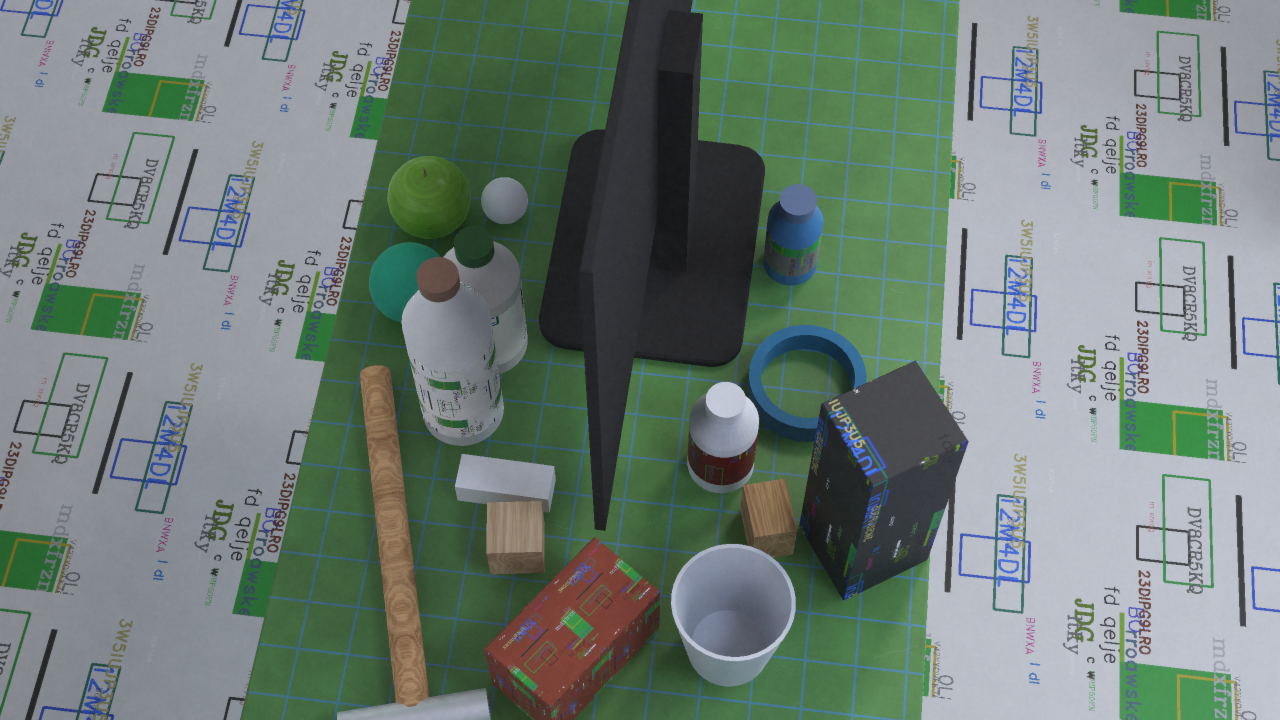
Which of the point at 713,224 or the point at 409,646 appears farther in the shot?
the point at 713,224

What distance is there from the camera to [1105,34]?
2.762 metres

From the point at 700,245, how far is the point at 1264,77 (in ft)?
4.911

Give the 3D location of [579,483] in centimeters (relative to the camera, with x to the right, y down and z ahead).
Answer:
(-4.8, 9.8, 145.7)

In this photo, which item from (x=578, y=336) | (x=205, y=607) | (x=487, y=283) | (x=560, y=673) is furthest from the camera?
(x=205, y=607)

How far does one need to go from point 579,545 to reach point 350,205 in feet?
4.247

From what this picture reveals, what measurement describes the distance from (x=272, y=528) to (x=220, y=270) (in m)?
0.407

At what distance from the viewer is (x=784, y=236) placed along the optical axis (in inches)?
58.48

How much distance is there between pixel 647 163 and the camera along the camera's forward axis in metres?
1.328

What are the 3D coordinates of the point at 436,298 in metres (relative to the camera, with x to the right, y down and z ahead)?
(-0.145, -0.044, 1.305)

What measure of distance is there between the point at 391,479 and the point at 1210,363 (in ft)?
4.716

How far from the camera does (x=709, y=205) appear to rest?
5.156ft

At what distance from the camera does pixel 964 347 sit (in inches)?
98.56

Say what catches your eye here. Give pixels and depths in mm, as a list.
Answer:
- bottle (452, 356): 1345 mm
- block (504, 481): 1430 mm

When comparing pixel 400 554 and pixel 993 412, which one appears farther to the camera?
pixel 993 412

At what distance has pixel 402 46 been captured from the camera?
5.471 feet

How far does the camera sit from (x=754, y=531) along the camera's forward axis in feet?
4.548

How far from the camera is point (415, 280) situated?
1476mm
